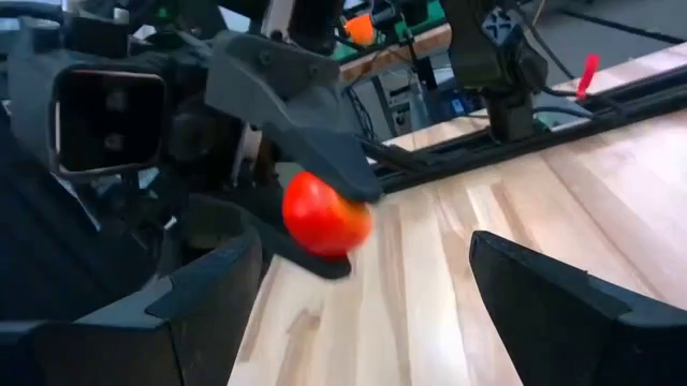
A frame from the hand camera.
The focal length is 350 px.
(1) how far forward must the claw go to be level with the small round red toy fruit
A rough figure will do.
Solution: 7 mm
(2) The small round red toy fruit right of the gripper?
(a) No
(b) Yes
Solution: (a)
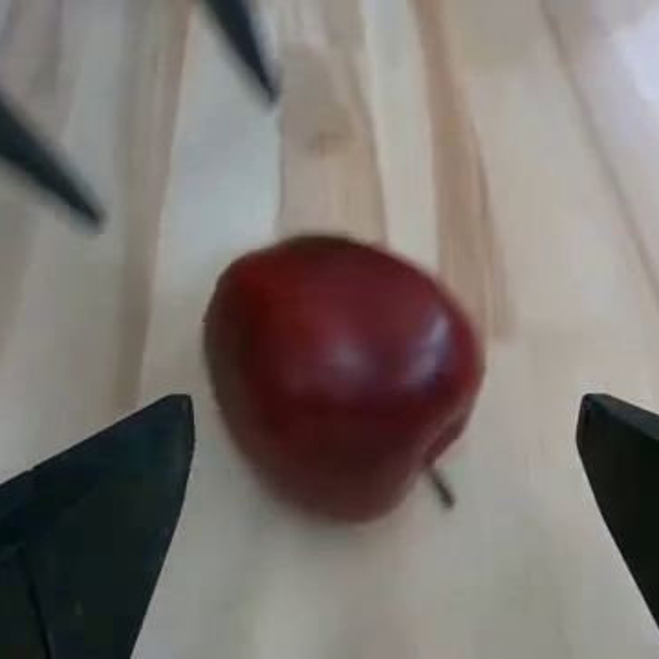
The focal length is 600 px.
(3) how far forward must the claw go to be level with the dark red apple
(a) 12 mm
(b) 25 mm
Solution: (b)
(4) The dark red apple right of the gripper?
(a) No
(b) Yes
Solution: (a)
